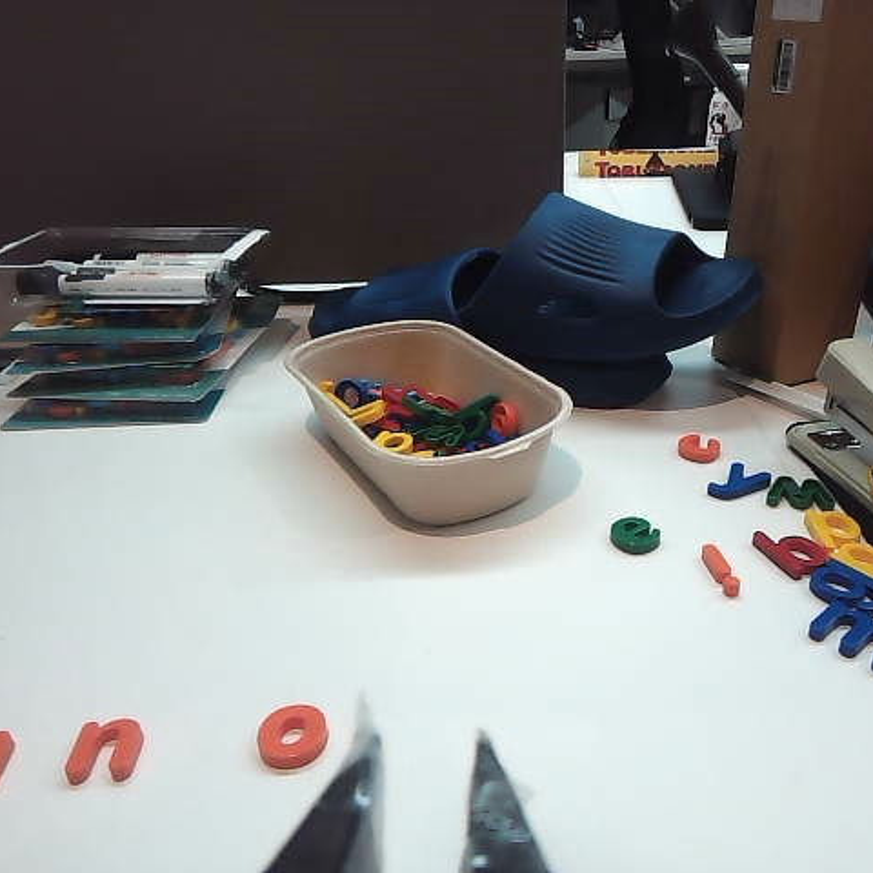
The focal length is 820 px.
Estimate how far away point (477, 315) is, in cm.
53.1
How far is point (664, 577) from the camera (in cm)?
37.8
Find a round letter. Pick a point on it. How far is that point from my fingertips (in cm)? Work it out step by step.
Where the fingertips would meet: at (422, 755), depth ≈ 9.6 cm
Round letter: at (295, 737), depth ≈ 30.1 cm
Ahead = object depth − fingertip depth = 30.1 − 9.6 = 20.5 cm
Right of the fingertips ≈ -6.5 cm
Down from the fingertips ≈ 7.3 cm
Distance = √(ahead² + right² + down²) = √(20.5² + (-6.5)² + 7.3²) = 22.7 cm
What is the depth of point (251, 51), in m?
0.614
